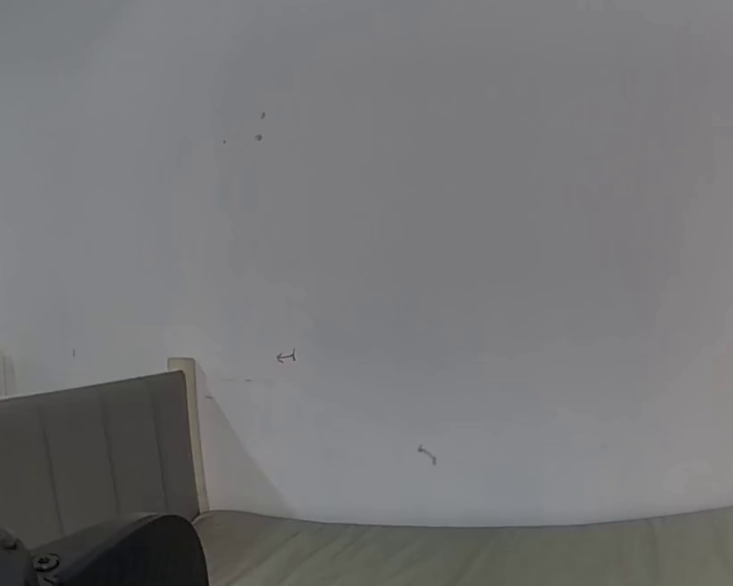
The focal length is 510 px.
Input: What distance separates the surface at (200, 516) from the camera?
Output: Around 46.1 in.
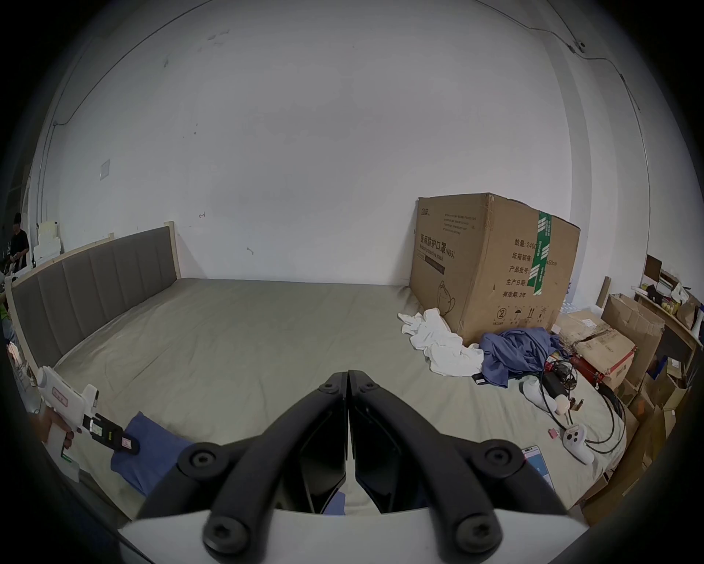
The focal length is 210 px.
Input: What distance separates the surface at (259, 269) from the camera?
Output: Around 44.8 in.
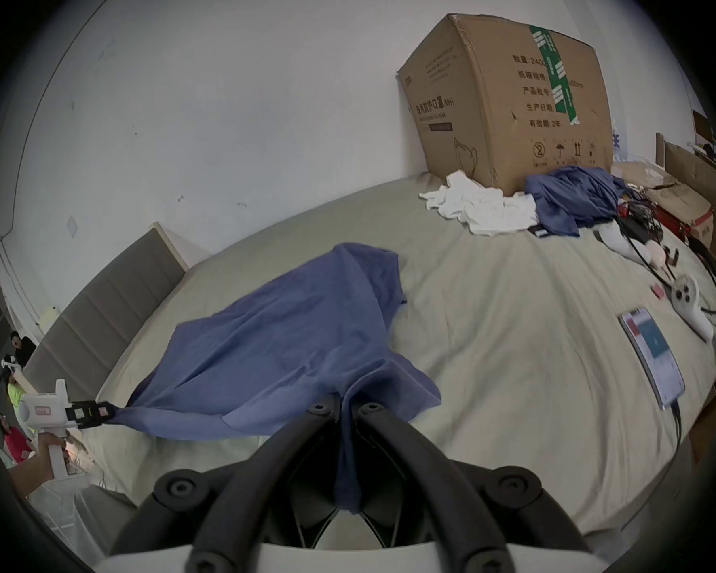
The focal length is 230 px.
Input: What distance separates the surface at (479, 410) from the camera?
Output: Around 7.4 in.
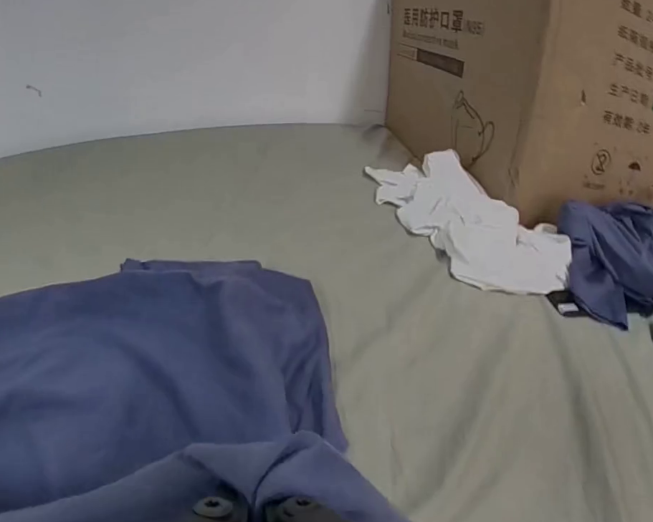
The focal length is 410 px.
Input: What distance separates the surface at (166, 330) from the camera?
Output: Around 13.2 in.
